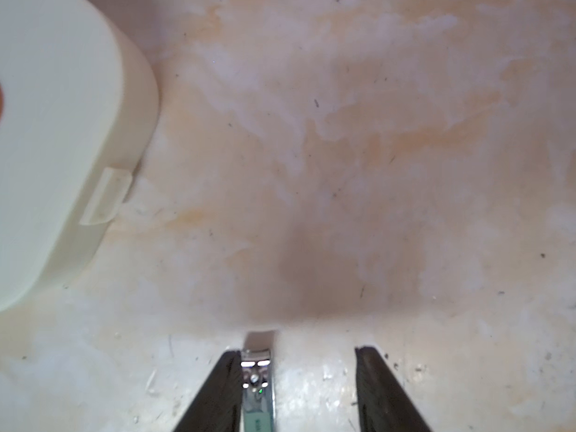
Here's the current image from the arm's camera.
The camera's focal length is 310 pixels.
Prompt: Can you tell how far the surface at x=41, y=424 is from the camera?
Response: I'd estimate 5.4 in.

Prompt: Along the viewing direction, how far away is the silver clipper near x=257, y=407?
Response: That's 5.4 in.

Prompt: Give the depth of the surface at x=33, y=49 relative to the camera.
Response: 4.0 in, roughly.

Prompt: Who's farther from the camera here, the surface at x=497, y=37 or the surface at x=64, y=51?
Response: Farther: the surface at x=497, y=37

